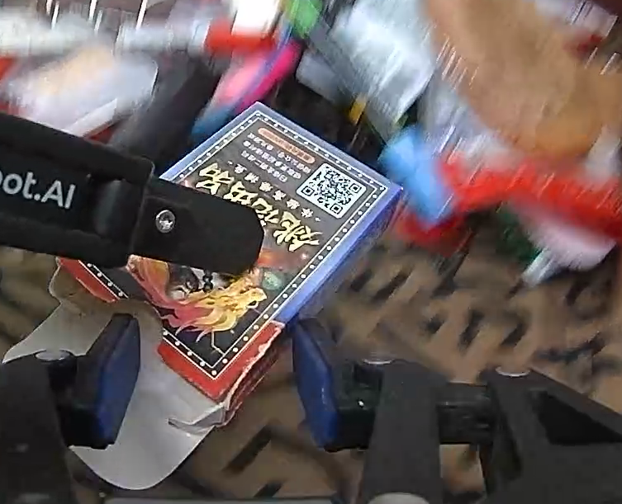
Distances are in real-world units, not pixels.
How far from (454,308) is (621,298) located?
66 mm

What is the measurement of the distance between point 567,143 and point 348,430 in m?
0.192

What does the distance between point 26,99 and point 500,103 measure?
0.812 ft

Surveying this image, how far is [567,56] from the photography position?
27.6 centimetres

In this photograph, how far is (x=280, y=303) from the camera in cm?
13.3

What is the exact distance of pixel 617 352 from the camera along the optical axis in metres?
0.216

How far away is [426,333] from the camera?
0.229 meters

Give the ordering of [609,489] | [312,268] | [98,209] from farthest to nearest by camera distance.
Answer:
[312,268]
[98,209]
[609,489]

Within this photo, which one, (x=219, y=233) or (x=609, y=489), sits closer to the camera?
(x=609, y=489)

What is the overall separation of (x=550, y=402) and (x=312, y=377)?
4.3cm

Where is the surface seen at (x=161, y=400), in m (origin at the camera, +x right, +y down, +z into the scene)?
(-0.032, 0.033, 0.128)

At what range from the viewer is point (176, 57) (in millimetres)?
316

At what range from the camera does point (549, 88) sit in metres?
0.257

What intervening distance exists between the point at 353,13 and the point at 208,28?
0.077 meters

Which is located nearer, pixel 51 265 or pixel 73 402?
pixel 73 402

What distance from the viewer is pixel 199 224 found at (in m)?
0.117

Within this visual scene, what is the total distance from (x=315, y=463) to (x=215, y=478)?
1.24 inches

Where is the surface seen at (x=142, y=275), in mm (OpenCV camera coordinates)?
(-37, 6, 132)

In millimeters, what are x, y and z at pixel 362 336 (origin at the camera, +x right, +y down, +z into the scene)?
(19, 31, 228)

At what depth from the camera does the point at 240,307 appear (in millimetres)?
131

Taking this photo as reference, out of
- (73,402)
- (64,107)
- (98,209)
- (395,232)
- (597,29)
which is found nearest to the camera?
(73,402)

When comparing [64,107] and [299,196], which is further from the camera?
[64,107]

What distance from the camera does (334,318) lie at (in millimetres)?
233
